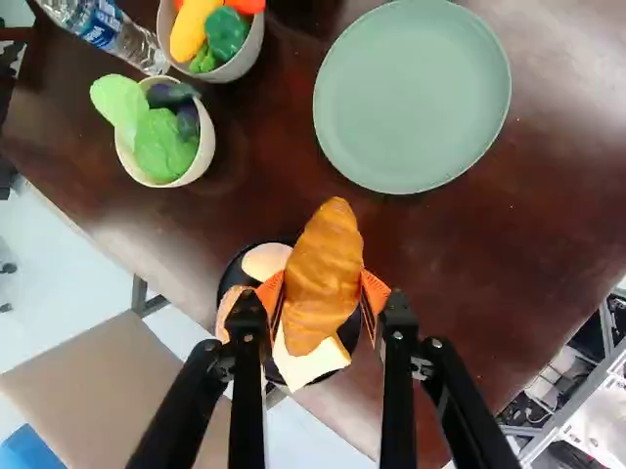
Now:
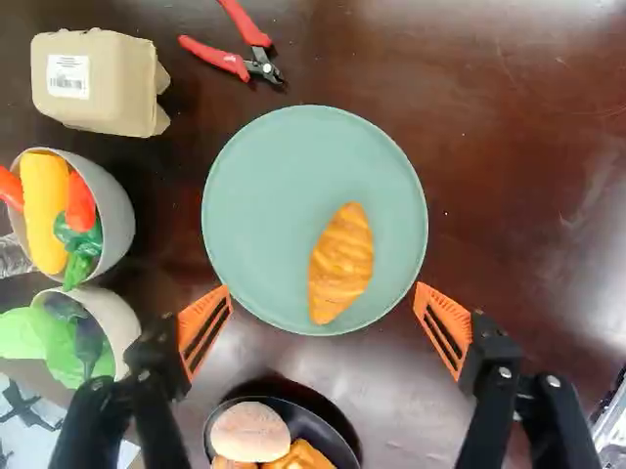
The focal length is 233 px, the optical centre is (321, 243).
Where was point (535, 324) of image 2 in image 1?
[555, 232]
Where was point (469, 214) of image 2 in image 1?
[535, 125]
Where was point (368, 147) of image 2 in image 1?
[481, 46]
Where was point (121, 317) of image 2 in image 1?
[212, 128]
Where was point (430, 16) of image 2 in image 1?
out of view
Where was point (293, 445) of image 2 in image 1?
hidden
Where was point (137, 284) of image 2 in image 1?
[228, 115]
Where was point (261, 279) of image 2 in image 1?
[348, 132]
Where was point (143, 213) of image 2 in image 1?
[266, 54]
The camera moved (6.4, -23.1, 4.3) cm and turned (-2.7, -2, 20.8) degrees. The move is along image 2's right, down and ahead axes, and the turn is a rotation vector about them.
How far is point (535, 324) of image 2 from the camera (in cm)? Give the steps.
Same point in image 1: (555, 232)
Lens distortion: too large to triangulate
Depth ~ 25.0 cm
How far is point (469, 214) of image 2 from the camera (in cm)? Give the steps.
Same point in image 1: (535, 125)
Lens distortion: small
Corrected for the turn = (535, 125) rotated by (2.7, 2, -20.8) degrees = (496, 32)
Shift in y = 32 - 214 = -182 px
Pixels from centre = 32 - 243 = -211 px
Depth = (focal length * move down - pixels from centre * move ahead) / shift = (233 * (-23.1) - (-211) * 4.3) / (-182) = (-5382.3 - (-907.3)) / (-182) = -4475 / (-182) = 24.6 cm
